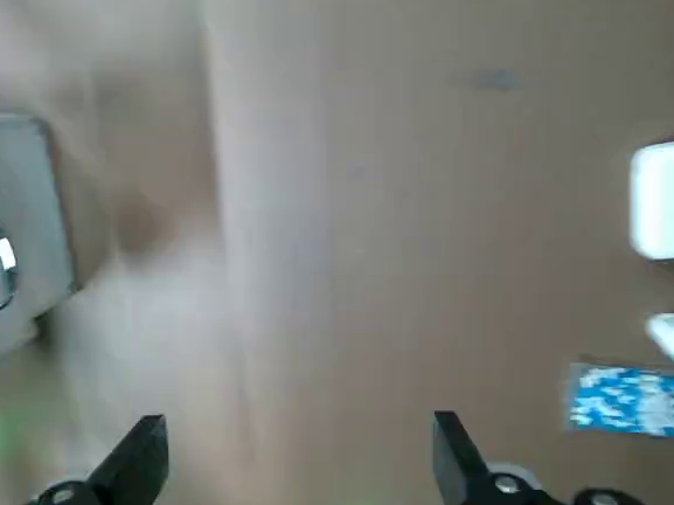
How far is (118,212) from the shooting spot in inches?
22.87

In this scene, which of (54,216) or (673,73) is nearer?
(673,73)

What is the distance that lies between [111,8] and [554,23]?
466 mm

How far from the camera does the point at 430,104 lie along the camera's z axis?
18.34 inches

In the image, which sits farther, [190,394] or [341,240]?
[190,394]

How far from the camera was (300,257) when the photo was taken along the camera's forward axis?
0.547 metres

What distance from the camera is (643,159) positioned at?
1.406 feet

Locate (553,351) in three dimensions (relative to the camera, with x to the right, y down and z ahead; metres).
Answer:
(0.247, 0.113, 0.519)

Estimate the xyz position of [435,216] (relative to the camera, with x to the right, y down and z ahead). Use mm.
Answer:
(108, -39, 500)

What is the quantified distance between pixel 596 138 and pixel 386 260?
0.802 feet

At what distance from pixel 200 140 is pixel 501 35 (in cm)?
33.9

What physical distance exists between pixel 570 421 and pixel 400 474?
0.230 metres

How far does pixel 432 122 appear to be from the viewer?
18.52 inches

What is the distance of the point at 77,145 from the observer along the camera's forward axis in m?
0.564

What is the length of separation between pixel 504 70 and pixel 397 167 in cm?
13.8

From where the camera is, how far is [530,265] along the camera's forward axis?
19.48 inches

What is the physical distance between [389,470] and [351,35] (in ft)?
1.790

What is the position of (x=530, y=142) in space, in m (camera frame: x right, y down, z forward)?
(0.195, -0.111, 0.457)

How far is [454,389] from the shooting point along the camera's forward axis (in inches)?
22.04

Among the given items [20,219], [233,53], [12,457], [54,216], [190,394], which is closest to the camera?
[233,53]

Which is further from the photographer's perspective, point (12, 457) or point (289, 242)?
point (12, 457)

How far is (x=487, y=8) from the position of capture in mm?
430

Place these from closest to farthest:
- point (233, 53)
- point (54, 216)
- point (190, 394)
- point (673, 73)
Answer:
point (673, 73) < point (233, 53) < point (54, 216) < point (190, 394)
